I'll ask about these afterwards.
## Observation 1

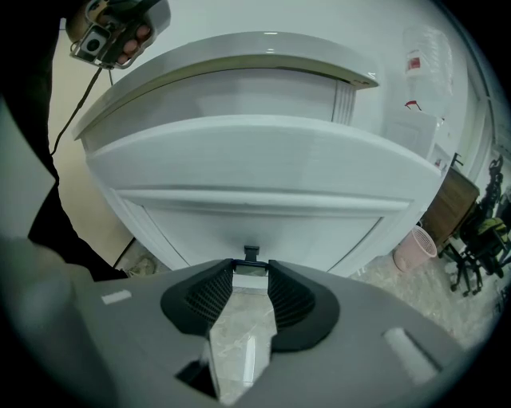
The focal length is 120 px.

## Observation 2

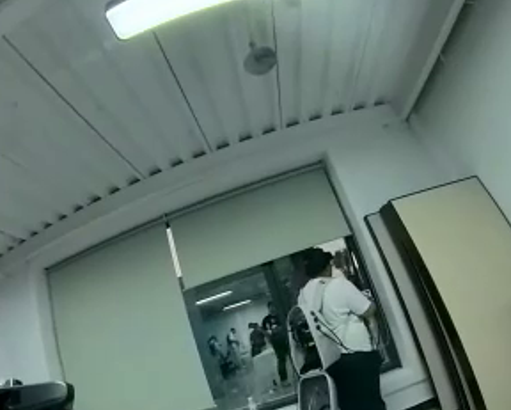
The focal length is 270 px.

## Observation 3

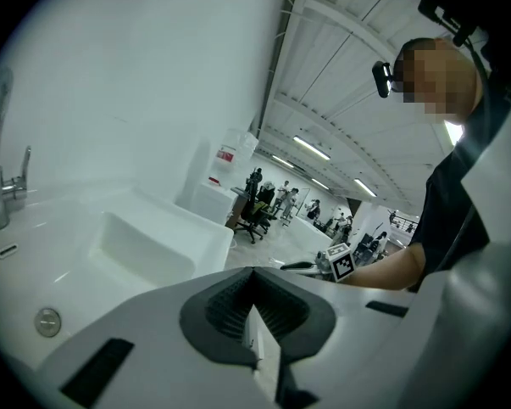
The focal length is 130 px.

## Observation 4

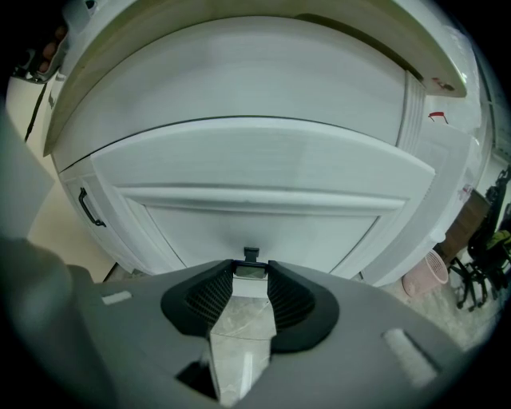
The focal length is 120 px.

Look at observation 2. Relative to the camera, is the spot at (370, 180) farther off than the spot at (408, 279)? Yes
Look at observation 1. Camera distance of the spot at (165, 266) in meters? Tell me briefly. Depth: 0.586 metres.
